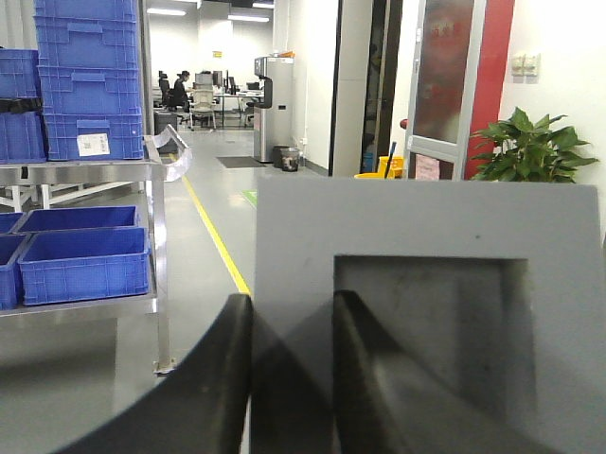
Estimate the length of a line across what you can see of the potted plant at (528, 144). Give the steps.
True size ≈ 61.6 cm
Edges: (481, 143), (584, 146)
Size in the image = √((584 - 481)² + (146 - 143)²) = 103 px
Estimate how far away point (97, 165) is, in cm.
147.5
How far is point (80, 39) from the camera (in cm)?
153.7
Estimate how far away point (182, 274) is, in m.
2.750
